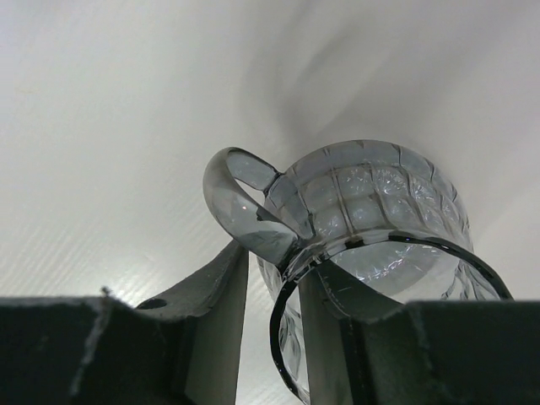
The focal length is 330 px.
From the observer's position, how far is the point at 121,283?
0.219m

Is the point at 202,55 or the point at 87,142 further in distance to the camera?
the point at 87,142

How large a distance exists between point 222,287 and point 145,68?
141mm

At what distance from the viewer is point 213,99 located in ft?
0.575

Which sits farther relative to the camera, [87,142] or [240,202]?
[87,142]

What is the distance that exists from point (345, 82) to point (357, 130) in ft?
0.081

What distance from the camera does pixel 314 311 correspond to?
3.30 inches

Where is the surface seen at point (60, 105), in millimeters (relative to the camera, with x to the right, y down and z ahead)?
(-122, -57, 187)

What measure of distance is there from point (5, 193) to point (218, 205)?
185 millimetres

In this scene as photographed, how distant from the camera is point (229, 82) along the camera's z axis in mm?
172

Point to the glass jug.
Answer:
(371, 194)

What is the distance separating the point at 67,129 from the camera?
0.627 ft

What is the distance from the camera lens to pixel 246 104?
174mm

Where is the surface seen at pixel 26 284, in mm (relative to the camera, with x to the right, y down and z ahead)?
(-174, 56, 229)

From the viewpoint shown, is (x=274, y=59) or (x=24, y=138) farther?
(x=24, y=138)

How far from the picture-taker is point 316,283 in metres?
0.089

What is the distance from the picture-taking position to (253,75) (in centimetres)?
16.9

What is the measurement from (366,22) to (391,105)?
4.1cm
